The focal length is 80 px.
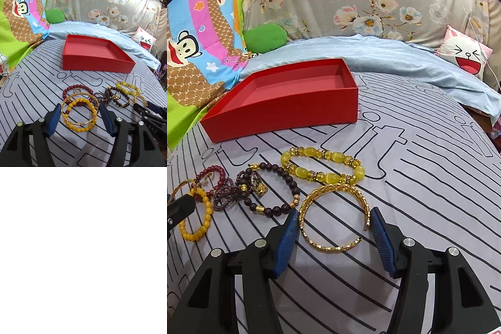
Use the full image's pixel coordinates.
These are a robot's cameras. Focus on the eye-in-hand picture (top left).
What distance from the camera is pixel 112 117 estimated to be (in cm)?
7.8

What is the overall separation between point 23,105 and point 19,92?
4.0 cm

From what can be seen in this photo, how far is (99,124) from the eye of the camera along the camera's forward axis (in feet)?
0.440

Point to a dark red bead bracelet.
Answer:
[78,86]

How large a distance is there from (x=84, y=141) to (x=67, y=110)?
0.066 metres

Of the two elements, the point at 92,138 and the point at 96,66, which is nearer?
the point at 92,138

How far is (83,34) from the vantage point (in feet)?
1.529

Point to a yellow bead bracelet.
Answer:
[81,128]

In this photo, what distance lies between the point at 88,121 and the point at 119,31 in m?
1.451

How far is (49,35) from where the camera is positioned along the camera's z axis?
443mm

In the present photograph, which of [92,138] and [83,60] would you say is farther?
[83,60]

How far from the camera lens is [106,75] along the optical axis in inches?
9.19

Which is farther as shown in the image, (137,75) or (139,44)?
(139,44)

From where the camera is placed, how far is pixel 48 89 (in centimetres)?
16.8

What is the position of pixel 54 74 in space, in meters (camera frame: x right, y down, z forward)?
(-0.078, -0.024, 0.203)

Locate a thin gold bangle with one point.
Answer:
[80, 122]

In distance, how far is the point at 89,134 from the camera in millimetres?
119

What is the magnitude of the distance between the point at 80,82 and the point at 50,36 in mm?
470

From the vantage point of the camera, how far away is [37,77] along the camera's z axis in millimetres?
186

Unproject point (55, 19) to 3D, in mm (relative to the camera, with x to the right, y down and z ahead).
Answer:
(-364, -856, 752)
